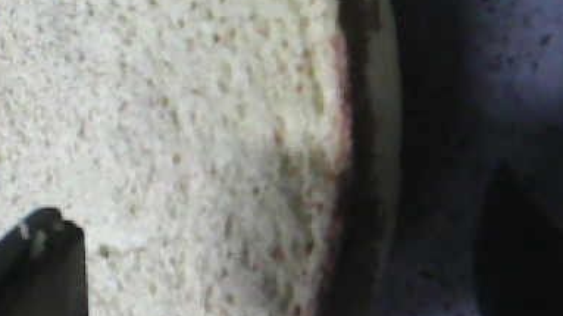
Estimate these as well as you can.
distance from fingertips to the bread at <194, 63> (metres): 0.05
